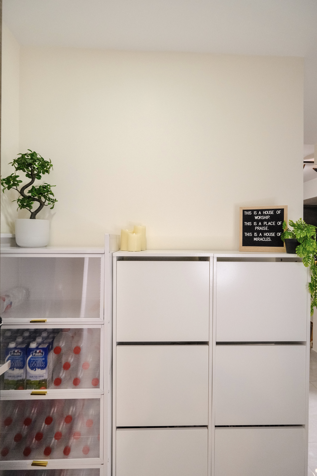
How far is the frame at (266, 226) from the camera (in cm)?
112.7
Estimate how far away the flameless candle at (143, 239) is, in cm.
120.0
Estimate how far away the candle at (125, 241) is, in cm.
116.5
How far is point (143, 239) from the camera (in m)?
1.162
